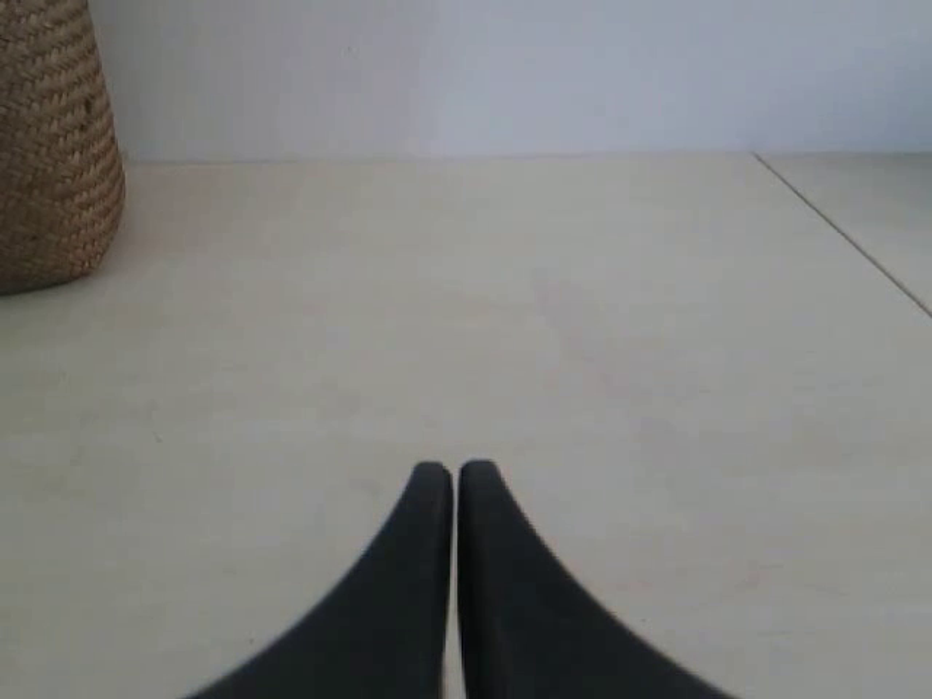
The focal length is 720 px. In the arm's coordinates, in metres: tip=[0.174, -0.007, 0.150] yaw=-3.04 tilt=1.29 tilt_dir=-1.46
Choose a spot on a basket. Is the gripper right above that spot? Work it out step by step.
Basket: at (51, 139)
Going straight down, the gripper lands: below the image
Gap right in the image: about -0.241 m
Gap up in the image: about 0.328 m
Image right, in the arm's axes = (cos(yaw), sin(yaw)) = (cos(-3.04), sin(-3.04)) = (-0.995, -0.101)
Image up, in the arm's axes = (-sin(yaw), cos(yaw)) = (0.101, -0.995)
Move = gap right * image right + gap up * image up = -0.241 * (-0.995, -0.101) + 0.328 * (0.101, -0.995) = (0.273, -0.302) m
New position = tip + move = (0.174, -0.007) + (0.273, -0.302) = (0.447, -0.309) m
Length of the move = sqrt(0.273^2 + (-0.302)^2) = 0.407 m
Lined up (within 0.02 m)? 0.407 >= 0.02, so no
